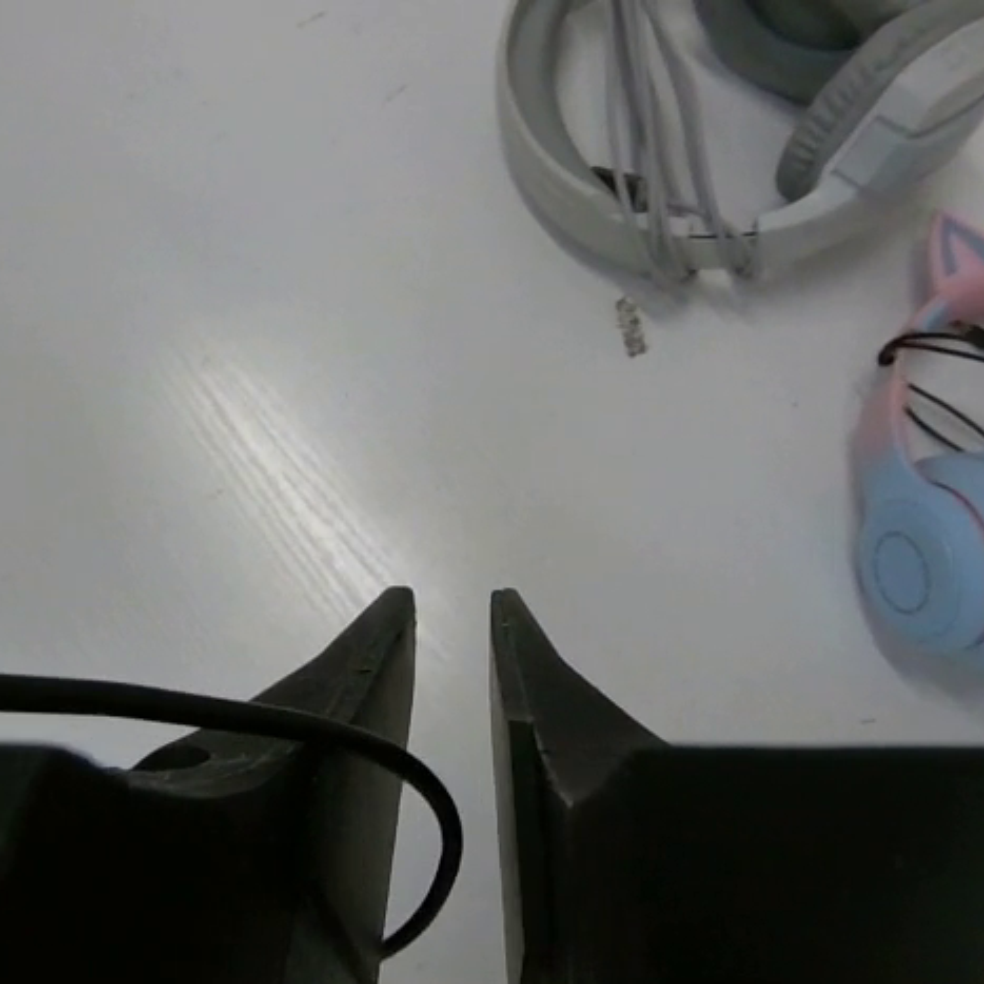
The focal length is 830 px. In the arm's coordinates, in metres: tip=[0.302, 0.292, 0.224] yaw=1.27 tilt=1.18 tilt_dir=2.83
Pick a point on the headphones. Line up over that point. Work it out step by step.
Headphones: at (896, 79)
Where the gripper would land: (456, 697)
Gap right in the image ≈ 0.173 m
Gap up in the image ≈ 0.237 m
Image right, in the arm's axes = (cos(yaw), sin(yaw)) = (cos(1.27), sin(1.27)) = (0.296, 0.955)
Image up, in the arm's axes = (-sin(yaw), cos(yaw)) = (-0.955, 0.296)
Move = gap right * image right + gap up * image up = 0.173 * (0.296, 0.955) + 0.237 * (-0.955, 0.296) = (-0.175, 0.235) m
New position = tip + move = (0.302, 0.292) + (-0.175, 0.235) = (0.127, 0.527) m
Distance to move = sqrt((-0.175)^2 + 0.235^2) = 0.293 m
Lined up to begin with (within 0.02 m)? 0.293 >= 0.02, so no
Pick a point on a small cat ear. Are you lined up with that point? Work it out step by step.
Small cat ear: at (961, 251)
Where the gripper would land: (456, 697)
Gap right in the image ≈ 0.234 m
Gap up in the image ≈ 0.204 m
Image right, in the arm's axes = (cos(yaw), sin(yaw)) = (cos(1.27), sin(1.27)) = (0.296, 0.955)
Image up, in the arm's axes = (-sin(yaw), cos(yaw)) = (-0.955, 0.296)
Move = gap right * image right + gap up * image up = 0.234 * (0.296, 0.955) + 0.204 * (-0.955, 0.296) = (-0.126, 0.284) m
New position = tip + move = (0.302, 0.292) + (-0.126, 0.284) = (0.176, 0.576) m
Distance to move = sqrt((-0.126)^2 + 0.284^2) = 0.311 m
Lined up (within 0.02 m)? 0.311 >= 0.02, so no
